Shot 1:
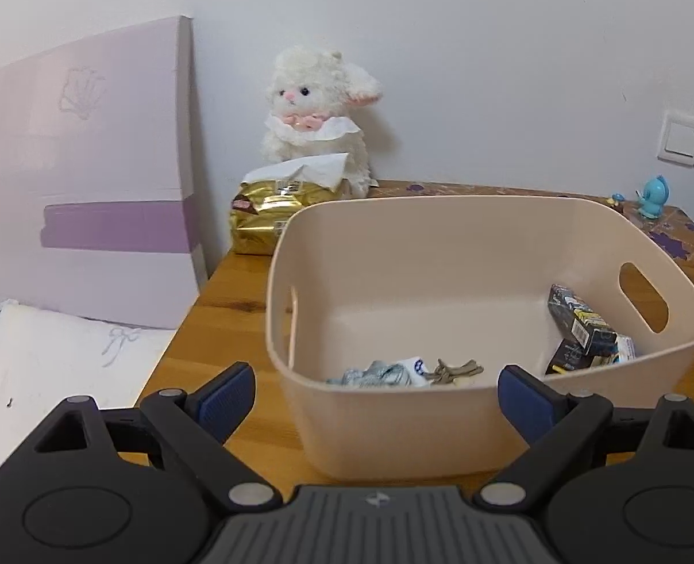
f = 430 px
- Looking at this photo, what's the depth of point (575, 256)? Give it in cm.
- Estimated at 37.0 centimetres.
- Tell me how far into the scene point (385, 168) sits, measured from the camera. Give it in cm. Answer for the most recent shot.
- About 66.2 centimetres from the camera.
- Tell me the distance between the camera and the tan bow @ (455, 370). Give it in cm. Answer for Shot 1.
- It's 33.8 centimetres away.
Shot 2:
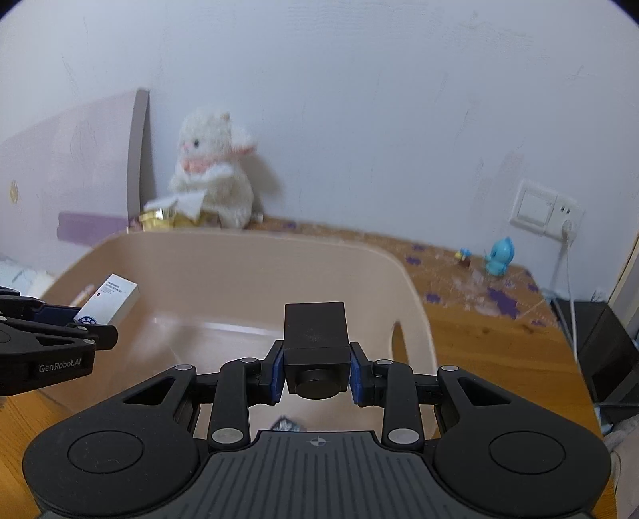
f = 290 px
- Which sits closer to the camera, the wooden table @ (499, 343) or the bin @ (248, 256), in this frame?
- The bin, I think.
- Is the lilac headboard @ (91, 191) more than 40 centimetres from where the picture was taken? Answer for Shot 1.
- Yes.
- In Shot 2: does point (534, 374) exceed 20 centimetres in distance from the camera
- Yes.
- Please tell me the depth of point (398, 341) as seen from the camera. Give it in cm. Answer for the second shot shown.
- Roughly 22.7 centimetres.
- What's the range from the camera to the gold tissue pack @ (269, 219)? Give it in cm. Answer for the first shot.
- It's 48.0 centimetres away.
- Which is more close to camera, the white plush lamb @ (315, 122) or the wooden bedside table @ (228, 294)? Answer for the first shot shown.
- The closer one is the wooden bedside table.
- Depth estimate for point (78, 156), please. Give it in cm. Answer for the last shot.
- Depth: 53.1 centimetres.
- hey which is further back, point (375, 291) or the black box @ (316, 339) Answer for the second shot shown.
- Point (375, 291).
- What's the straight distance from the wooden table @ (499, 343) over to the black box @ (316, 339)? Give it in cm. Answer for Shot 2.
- It's about 31.9 centimetres.
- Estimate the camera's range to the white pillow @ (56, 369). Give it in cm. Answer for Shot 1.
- I'd estimate 68.6 centimetres.
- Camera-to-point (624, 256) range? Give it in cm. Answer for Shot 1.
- It's 31.9 centimetres away.
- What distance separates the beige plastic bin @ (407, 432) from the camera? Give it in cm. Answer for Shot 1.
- About 21.2 centimetres.
